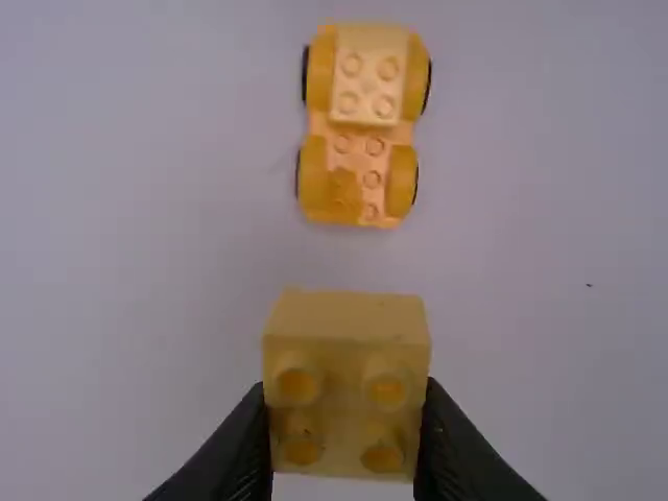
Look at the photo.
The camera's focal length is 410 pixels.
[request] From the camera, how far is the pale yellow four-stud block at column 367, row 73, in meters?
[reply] 0.177 m
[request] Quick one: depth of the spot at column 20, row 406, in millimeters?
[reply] 237 mm
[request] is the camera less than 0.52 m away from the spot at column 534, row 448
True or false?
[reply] true
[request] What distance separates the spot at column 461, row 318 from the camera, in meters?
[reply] 0.235 m
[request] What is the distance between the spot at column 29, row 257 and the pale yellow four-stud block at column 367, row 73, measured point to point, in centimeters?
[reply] 20.7 cm
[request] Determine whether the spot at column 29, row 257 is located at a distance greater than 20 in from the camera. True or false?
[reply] false
